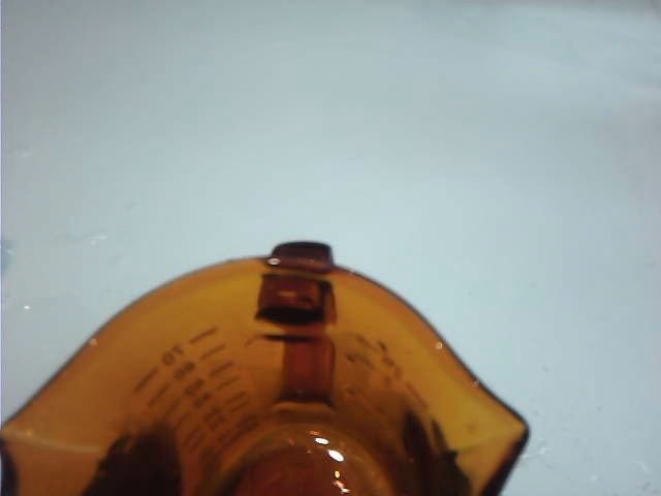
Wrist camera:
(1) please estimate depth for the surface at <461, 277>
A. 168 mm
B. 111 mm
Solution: A
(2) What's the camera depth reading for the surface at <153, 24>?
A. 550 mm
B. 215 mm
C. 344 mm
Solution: C
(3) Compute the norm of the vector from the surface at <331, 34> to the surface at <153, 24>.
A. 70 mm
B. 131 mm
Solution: B
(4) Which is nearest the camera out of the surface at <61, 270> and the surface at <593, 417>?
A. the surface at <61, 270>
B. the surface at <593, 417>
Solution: B
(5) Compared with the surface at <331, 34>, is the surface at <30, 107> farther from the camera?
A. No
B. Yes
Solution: A
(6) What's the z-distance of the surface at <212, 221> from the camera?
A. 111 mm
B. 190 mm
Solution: B
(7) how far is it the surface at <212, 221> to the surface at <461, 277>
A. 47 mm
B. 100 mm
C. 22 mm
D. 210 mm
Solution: B
